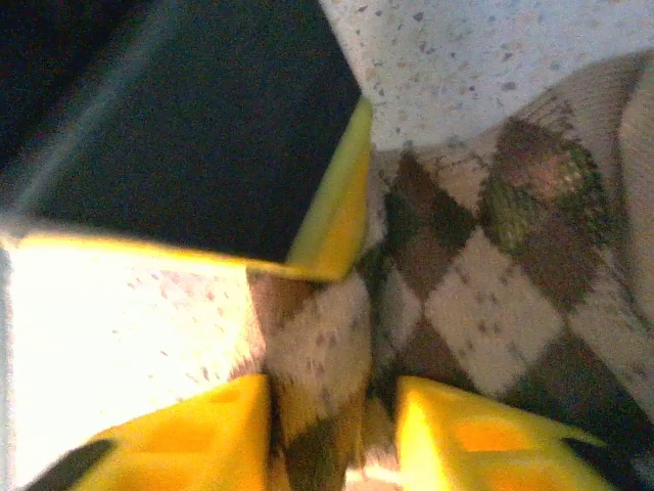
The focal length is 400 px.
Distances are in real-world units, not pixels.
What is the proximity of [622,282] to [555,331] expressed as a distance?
15mm

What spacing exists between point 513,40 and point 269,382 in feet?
0.339

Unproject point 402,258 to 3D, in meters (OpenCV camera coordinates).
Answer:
(0.018, 0.002, 0.096)

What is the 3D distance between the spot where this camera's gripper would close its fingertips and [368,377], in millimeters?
9

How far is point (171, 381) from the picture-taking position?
134 millimetres

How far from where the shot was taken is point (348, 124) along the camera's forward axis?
0.223 feet

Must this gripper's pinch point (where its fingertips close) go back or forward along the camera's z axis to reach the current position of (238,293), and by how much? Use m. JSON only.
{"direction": "forward", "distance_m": 0.034}

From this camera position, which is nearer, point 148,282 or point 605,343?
point 605,343

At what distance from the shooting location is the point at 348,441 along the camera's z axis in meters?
0.089

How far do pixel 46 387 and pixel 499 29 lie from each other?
205 mm

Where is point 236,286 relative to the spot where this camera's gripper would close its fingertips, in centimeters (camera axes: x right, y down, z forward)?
(-3.1, -2.3, 3.4)

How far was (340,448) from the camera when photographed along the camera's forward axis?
0.086 m

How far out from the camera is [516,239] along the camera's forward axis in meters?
0.081

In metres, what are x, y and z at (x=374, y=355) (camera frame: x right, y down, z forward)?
(0.011, 0.026, 0.097)

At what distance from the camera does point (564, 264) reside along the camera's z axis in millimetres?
76

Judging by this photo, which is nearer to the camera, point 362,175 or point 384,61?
point 362,175

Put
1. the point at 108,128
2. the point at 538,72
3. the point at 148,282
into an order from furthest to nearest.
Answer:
the point at 148,282, the point at 538,72, the point at 108,128

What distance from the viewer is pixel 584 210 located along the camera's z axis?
75 millimetres

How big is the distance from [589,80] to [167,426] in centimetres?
10.3

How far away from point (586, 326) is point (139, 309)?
0.137 m

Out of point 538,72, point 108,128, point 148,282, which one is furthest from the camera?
point 148,282

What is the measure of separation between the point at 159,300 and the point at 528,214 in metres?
0.120

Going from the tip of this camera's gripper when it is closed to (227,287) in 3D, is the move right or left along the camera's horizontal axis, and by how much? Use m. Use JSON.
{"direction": "left", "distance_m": 0.034}

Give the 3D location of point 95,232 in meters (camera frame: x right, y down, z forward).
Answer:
(-0.024, -0.002, 0.041)

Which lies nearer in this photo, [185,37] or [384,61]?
[185,37]

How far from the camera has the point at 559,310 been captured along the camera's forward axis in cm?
7.6

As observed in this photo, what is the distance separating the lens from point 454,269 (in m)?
0.087
